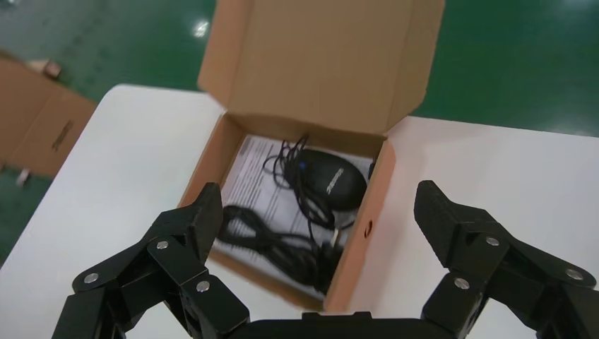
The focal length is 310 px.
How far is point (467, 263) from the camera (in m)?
0.09
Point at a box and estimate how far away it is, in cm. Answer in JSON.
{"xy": [317, 63], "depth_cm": 34.2}
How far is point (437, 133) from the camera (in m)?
0.33
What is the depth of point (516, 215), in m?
0.28
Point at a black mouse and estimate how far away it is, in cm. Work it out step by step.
Pixel: (333, 178)
Edge pixels: (316, 193), (347, 160)
Apparent size = sqrt((347 - 316)^2 + (193 - 160)^2) = 45 px
True size: about 4.9 cm
Depth = focal length * true size / apparent size = 310 * 4.9 / 45 = 33.8 cm
